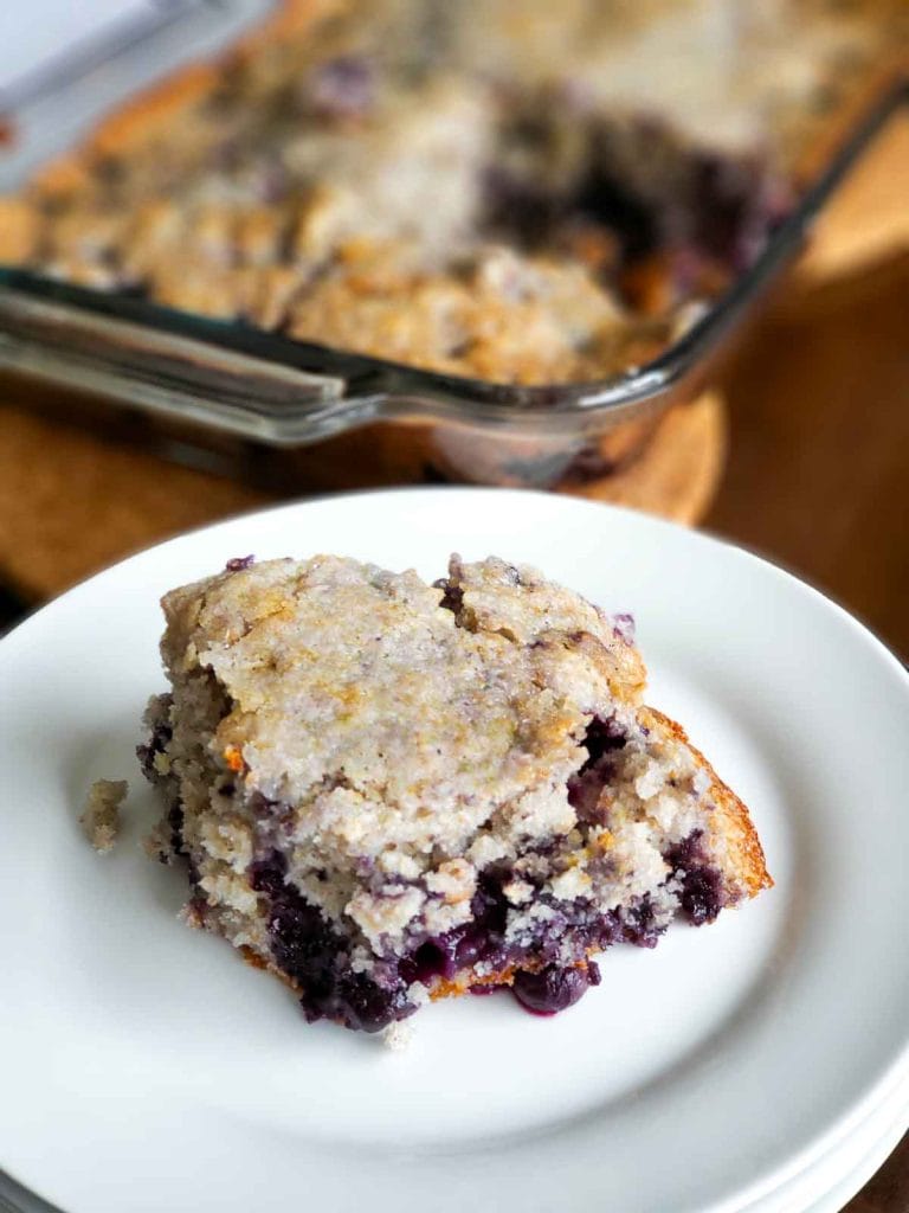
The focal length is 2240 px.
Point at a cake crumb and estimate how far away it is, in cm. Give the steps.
Location: (103, 813)
Opposite edges: (97, 851), (110, 778)
Span in the image = √((110 − 97)² + (851 − 778)²) = 74 px
Real span ≈ 1.1 cm
Depth = focal length × real span / span in the image = 2240 × 1.1 / 74 = 33.3 cm
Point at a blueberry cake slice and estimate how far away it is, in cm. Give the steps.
Location: (425, 784)
Opposite edges: (149, 706), (769, 880)
Span in the image = √((769 − 149)² + (880 − 706)²) = 644 px
Real span ≈ 8.8 cm
Depth = focal length × real span / span in the image = 2240 × 8.8 / 644 = 30.6 cm
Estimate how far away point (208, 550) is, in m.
0.364
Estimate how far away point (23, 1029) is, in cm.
29.5
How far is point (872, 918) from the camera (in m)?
0.305
